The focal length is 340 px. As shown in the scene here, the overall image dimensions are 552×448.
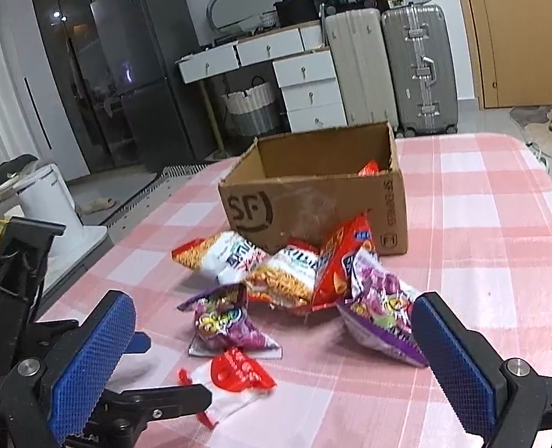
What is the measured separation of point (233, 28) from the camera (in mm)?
2250

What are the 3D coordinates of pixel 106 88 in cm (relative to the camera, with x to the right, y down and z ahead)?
(-140.6, -109.9, 240.8)

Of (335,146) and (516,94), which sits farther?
(516,94)

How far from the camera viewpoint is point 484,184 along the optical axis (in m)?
0.429

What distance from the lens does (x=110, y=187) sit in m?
2.594

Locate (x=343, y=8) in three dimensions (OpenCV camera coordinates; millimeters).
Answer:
(412, -1296, 1742)

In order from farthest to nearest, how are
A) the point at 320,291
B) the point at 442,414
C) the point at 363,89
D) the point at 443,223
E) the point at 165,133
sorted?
1. the point at 165,133
2. the point at 363,89
3. the point at 443,223
4. the point at 320,291
5. the point at 442,414

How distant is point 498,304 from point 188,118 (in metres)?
2.384

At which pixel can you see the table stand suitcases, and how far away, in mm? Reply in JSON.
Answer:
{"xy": [419, 67], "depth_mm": 1714}

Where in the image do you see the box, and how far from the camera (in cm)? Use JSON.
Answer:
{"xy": [313, 200], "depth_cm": 35.5}

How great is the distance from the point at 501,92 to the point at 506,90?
0.048m

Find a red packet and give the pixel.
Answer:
(369, 168)

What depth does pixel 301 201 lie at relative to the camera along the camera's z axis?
36.0cm

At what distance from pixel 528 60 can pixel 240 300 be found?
277.4 cm

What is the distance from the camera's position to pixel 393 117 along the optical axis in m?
1.952

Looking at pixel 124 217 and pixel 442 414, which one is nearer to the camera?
pixel 442 414

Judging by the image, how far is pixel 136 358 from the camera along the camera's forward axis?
339 mm

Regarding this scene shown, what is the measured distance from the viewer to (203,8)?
2.294 m

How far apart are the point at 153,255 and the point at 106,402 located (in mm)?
396

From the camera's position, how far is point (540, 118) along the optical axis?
179.5cm
